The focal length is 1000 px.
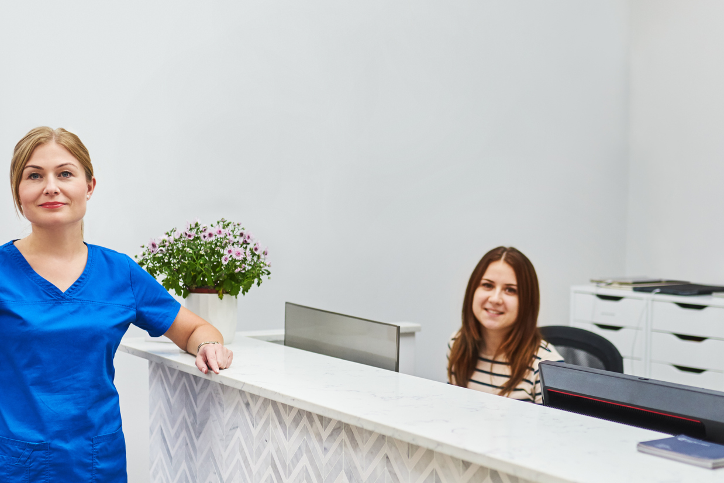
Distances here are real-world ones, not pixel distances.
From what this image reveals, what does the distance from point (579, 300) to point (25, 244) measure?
2.66 metres

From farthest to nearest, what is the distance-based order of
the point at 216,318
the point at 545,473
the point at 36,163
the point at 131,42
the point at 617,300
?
the point at 617,300, the point at 131,42, the point at 216,318, the point at 36,163, the point at 545,473

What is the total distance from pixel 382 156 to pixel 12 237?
131cm

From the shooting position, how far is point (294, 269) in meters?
3.30

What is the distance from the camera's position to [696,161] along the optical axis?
13.9 ft

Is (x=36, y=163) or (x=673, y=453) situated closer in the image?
(x=673, y=453)

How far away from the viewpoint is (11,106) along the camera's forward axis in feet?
9.05

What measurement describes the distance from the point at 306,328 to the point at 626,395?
103 cm

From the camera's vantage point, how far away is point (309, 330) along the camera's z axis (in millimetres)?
2390

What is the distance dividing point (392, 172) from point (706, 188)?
149 cm

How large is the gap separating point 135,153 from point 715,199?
2462 millimetres

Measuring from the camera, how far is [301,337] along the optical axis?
243cm

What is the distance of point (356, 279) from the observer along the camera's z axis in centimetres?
348

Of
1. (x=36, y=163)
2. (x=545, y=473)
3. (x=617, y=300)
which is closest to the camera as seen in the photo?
(x=545, y=473)

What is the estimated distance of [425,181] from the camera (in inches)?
144

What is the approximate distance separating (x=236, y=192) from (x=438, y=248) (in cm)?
89

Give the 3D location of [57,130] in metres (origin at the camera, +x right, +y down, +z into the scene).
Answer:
(-0.58, -0.21, 1.96)

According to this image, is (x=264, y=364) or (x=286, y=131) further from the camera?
(x=286, y=131)

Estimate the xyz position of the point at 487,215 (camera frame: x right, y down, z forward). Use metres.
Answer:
(0.48, -0.10, 3.85)

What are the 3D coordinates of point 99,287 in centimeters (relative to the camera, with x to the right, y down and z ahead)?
(-52, 9, 200)

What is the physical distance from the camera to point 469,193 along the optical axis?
3.79 m

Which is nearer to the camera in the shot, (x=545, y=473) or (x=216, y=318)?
(x=545, y=473)

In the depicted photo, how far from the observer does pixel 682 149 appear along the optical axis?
427 centimetres
